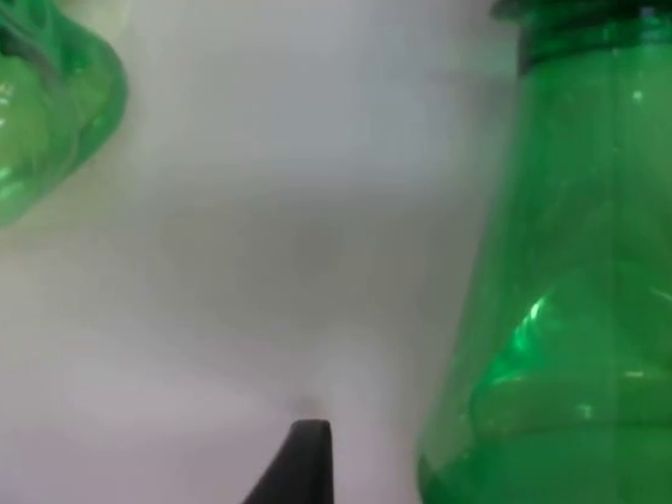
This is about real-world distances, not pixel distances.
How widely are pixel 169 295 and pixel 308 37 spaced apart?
2.17 inches

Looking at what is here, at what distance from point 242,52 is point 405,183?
0.04 m

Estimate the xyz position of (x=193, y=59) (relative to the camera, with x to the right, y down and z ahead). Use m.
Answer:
(-0.026, -0.035, 0.136)

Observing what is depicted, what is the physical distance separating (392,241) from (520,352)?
3.0cm

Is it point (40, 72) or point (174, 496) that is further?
point (174, 496)

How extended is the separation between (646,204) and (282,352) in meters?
0.07

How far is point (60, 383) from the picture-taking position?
0.15 meters

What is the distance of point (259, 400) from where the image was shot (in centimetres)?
14.3

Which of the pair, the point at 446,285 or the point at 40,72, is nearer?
the point at 40,72

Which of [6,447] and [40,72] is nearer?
[40,72]

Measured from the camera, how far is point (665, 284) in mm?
125

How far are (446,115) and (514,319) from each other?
38 millimetres

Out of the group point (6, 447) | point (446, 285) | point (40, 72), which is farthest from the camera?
point (6, 447)

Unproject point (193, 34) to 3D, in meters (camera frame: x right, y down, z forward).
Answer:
(-0.026, -0.040, 0.136)

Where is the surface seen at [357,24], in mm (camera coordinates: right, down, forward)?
(4, -40, 130)

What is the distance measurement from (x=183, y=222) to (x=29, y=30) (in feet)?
0.14

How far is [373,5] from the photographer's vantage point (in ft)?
0.42

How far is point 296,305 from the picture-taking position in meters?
0.14

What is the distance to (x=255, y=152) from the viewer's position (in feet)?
0.45

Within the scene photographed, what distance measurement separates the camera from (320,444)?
10.5cm

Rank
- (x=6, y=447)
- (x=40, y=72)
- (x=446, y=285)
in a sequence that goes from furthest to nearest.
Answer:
(x=6, y=447), (x=446, y=285), (x=40, y=72)

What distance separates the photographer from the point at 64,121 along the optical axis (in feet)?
0.39

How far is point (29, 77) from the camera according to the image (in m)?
0.11
